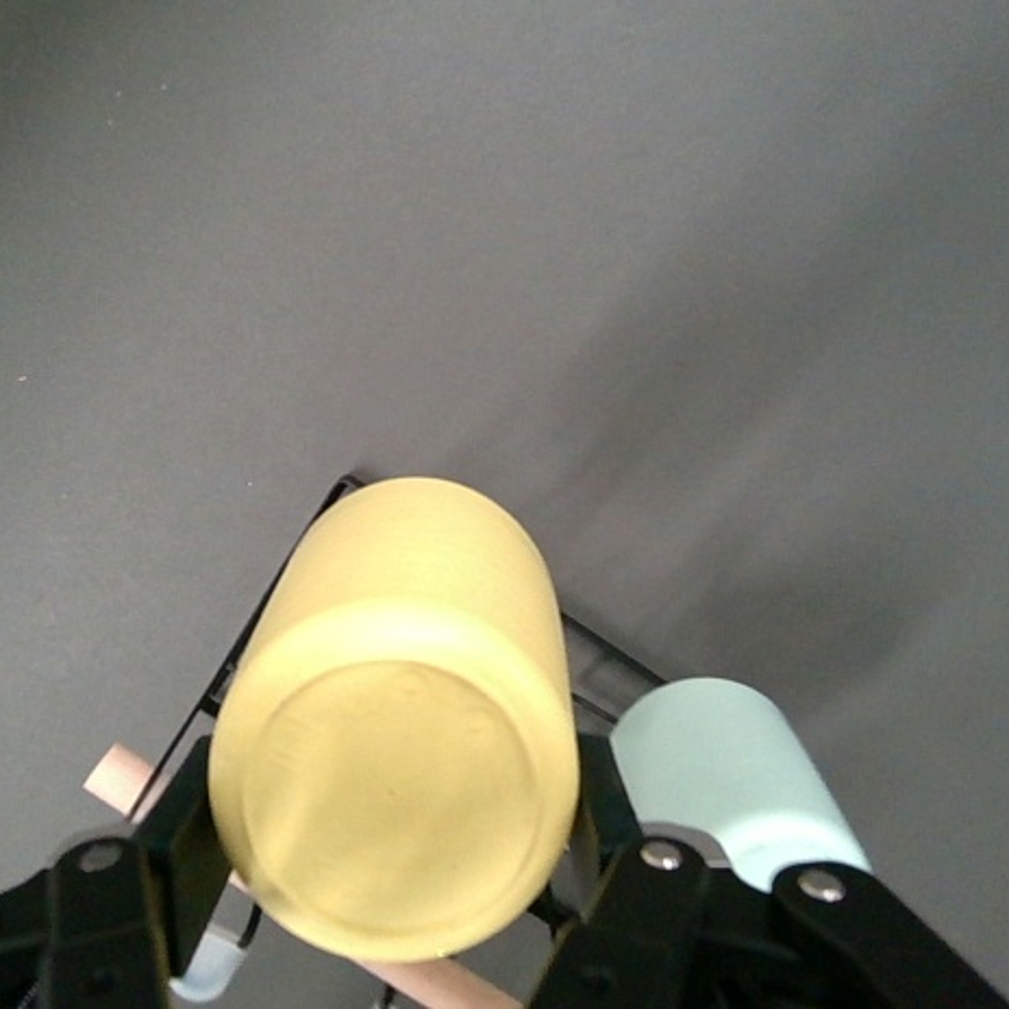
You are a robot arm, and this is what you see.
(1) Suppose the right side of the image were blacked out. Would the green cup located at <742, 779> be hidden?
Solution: yes
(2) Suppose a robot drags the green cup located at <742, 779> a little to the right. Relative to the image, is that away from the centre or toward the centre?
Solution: away from the centre
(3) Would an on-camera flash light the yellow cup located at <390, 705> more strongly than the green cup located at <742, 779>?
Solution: yes
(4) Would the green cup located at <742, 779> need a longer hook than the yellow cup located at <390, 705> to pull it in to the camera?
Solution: yes
